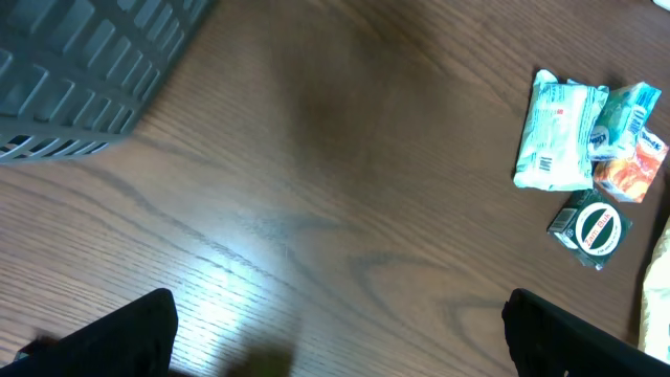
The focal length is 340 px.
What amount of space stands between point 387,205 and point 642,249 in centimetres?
31.3

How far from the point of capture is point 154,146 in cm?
31.2

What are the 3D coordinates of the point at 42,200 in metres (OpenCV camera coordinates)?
(-0.263, 0.010, 0.299)

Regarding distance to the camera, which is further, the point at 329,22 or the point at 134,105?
the point at 329,22

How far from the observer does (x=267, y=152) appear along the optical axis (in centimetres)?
32.7

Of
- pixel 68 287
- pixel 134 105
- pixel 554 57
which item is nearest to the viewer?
pixel 134 105

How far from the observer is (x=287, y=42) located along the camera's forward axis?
32.8cm

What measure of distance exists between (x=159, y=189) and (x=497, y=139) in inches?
13.56

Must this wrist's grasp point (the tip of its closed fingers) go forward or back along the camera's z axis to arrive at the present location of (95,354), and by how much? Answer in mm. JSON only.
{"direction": "back", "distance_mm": 27}

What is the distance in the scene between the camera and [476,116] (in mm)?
359

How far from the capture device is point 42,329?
0.301m

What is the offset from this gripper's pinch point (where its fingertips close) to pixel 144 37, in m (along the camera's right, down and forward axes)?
(-0.131, -0.138, 0.134)

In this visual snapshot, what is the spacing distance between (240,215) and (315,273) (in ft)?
0.306

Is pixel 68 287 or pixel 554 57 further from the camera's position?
pixel 554 57

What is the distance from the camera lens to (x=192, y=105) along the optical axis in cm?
31.6

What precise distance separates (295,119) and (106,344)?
27.8 centimetres

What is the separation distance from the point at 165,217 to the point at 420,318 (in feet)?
0.892

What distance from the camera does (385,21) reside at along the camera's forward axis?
34.2 cm

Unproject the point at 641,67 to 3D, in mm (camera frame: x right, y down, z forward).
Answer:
(350, -141, 389)

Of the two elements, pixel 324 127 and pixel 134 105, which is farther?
pixel 324 127

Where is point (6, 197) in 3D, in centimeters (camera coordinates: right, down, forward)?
(-29.0, 0.7, 29.5)

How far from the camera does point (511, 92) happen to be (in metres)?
0.365

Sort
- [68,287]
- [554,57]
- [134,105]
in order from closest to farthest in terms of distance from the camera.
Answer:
1. [134,105]
2. [68,287]
3. [554,57]

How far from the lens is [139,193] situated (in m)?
0.311

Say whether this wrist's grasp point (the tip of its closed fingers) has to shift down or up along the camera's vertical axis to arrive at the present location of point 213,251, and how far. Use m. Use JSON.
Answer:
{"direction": "down", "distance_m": 0.025}

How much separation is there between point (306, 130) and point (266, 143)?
41mm

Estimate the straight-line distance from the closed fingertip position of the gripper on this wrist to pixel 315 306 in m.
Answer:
0.257
